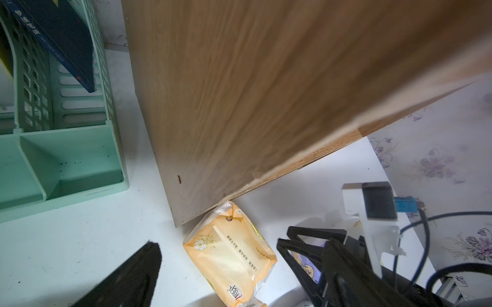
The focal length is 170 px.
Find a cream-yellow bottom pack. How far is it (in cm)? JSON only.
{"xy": [233, 256], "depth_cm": 26.0}
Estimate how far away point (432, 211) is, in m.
0.584
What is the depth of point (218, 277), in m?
0.247
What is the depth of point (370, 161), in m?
0.608
